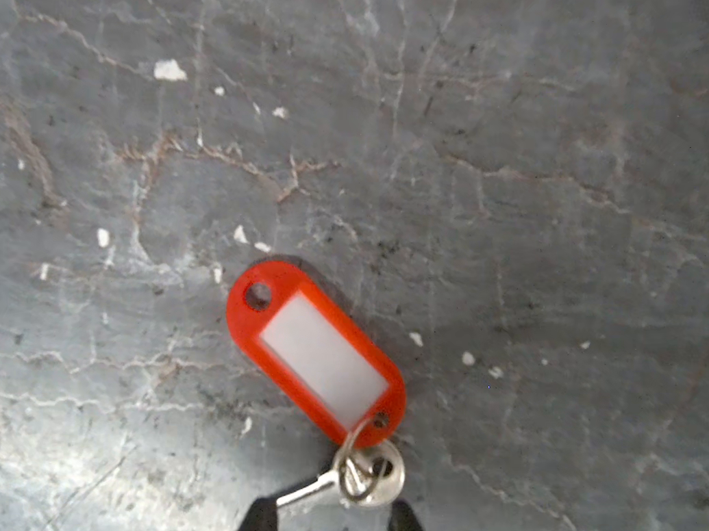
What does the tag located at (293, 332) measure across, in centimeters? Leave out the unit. 2.2
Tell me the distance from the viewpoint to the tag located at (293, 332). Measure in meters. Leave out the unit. 0.107
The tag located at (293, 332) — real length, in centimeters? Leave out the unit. 5.0
